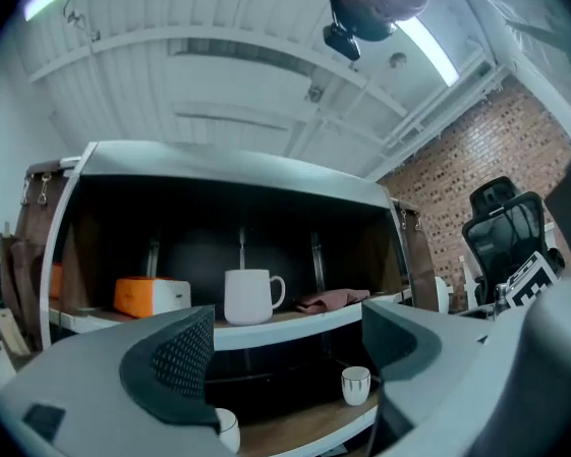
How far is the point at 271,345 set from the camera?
544 millimetres

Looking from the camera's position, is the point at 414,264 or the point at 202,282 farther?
the point at 202,282

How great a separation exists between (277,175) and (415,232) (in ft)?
1.820

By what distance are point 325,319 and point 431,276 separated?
1.715 feet

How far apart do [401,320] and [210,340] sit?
140mm

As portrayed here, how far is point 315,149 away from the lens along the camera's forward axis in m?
2.528

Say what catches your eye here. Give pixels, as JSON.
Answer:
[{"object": "brick wall", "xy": [448, 165]}, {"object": "white ceiling", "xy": [225, 83]}]

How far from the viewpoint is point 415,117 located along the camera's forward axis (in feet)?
4.987

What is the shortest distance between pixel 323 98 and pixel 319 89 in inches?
5.76

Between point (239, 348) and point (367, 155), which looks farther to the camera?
point (367, 155)

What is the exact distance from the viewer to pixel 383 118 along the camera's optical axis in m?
1.809

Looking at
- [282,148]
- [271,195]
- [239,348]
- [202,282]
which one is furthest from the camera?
[282,148]

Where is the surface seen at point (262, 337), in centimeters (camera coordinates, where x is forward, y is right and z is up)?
(19.7, -3.6, -16.0)

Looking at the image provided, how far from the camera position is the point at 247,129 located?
2.052 meters

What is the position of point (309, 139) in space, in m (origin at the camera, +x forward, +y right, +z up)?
(2.320, 0.394, 1.475)

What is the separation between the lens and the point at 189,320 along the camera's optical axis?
0.291 feet

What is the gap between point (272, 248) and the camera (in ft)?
2.280

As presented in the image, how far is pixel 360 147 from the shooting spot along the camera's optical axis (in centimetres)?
218.4
